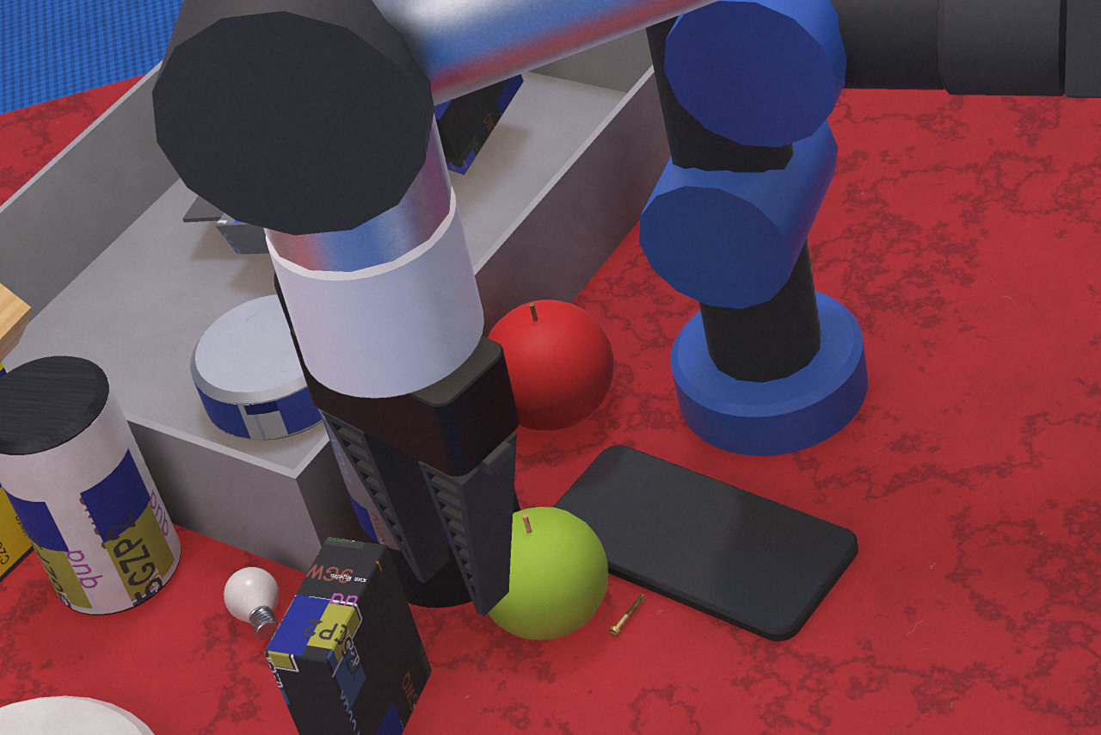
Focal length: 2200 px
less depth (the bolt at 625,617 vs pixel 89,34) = The bolt at 625,617.
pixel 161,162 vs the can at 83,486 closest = The can at 83,486.
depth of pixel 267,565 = 1.10 m.
